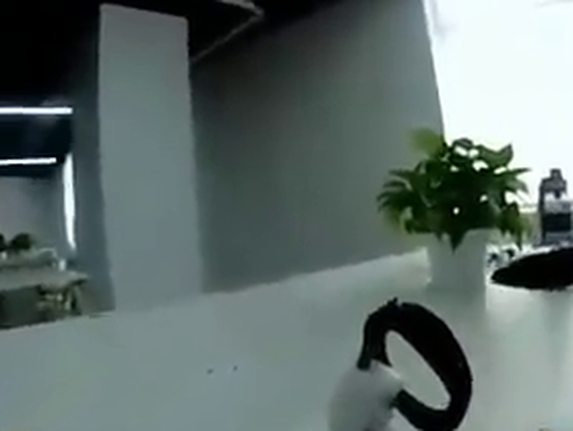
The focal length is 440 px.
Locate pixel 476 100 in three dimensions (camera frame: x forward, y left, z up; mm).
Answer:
(2208, -1053, 643)

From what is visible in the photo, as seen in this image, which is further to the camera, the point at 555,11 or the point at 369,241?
the point at 369,241

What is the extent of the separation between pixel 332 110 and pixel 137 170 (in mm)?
1368

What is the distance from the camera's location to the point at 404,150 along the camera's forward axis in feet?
8.363

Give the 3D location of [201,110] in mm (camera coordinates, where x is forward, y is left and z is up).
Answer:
(3905, 775, 966)

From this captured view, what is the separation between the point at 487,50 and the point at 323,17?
1235mm

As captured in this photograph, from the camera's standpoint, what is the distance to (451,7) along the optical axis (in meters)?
2.233

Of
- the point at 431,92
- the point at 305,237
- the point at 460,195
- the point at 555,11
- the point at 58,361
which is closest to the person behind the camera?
the point at 58,361

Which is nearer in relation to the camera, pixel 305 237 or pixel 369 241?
pixel 369 241

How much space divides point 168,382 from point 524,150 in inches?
84.83

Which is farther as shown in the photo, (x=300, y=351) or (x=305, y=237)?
(x=305, y=237)

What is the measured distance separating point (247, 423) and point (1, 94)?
190.78 inches

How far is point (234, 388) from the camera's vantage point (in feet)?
1.518

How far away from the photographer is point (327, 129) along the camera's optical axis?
9.633ft

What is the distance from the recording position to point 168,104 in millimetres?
2983

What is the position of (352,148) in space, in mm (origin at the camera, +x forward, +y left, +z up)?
(2811, -431, 439)

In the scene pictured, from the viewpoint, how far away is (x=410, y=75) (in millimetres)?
2476

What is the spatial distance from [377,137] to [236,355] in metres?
2.280

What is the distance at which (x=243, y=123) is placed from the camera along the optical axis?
11.586 feet

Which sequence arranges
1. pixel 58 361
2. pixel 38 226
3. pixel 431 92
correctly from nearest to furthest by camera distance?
pixel 58 361, pixel 431 92, pixel 38 226

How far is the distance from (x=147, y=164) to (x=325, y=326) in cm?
242.1

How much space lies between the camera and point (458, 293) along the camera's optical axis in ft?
2.827

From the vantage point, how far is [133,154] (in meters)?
2.781
